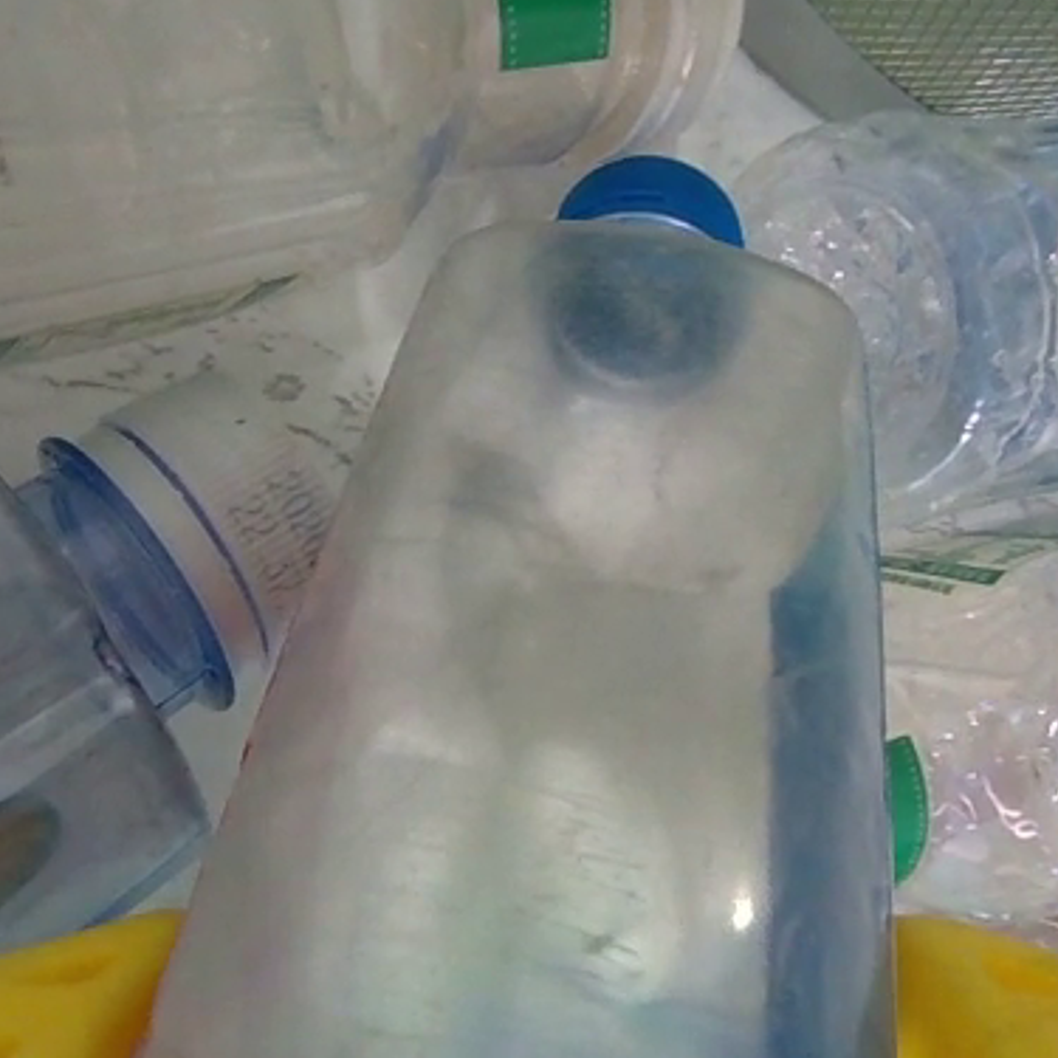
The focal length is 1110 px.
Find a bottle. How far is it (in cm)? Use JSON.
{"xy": [526, 1011], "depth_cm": 7.1}
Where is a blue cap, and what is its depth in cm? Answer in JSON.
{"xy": [633, 187], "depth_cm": 15.2}
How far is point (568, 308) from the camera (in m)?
0.10
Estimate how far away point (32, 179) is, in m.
0.14
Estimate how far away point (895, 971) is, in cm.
8.4
